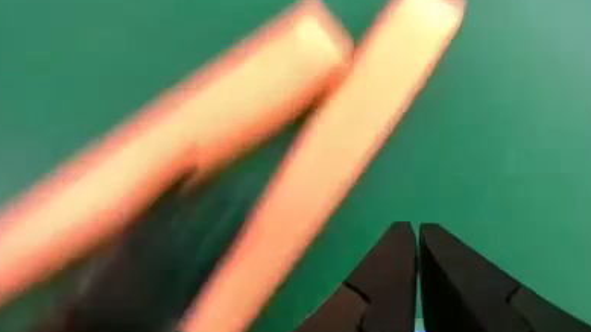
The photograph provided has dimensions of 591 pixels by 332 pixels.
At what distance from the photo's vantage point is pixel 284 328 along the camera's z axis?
123mm

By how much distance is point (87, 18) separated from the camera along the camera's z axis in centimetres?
13.4

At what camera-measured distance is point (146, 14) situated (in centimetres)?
13.5

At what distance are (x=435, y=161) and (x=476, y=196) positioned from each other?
0.61 inches

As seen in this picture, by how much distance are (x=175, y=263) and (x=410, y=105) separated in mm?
74

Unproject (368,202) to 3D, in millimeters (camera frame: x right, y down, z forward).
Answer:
(20, 10, 131)

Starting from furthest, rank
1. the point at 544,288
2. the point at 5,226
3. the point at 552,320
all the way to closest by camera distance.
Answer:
the point at 544,288 → the point at 5,226 → the point at 552,320

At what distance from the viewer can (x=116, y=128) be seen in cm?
12.9

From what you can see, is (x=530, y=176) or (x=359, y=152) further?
(x=530, y=176)

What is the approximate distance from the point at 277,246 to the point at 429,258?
0.126ft

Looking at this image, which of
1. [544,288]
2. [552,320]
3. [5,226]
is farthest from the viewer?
[544,288]

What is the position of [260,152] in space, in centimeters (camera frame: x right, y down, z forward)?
(-0.8, -0.3, 12.5)

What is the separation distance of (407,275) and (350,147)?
0.045 meters

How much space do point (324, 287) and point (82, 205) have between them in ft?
0.191

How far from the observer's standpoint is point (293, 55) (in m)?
0.117

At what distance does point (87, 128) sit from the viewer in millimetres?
128

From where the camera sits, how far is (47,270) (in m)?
0.112

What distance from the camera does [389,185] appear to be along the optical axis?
0.435 feet

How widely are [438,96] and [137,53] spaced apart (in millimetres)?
82

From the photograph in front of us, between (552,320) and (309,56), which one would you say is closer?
(552,320)

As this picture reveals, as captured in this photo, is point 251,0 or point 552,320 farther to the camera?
point 251,0

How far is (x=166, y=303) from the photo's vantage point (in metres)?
0.115

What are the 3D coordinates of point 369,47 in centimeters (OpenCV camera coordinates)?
(1.9, -2.9, 12.0)
